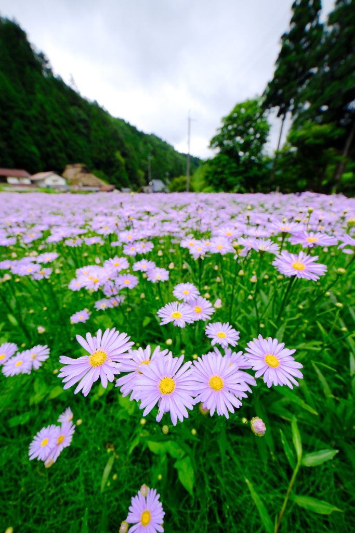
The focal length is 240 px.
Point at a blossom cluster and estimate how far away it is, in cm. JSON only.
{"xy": [52, 440], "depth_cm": 19.4}
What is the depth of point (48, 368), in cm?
24.5
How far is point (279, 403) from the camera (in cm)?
20.3
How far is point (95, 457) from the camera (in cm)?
19.8
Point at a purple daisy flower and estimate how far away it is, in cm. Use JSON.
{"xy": [95, 360], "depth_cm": 13.4}
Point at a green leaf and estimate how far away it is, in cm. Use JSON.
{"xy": [314, 505], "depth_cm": 15.0}
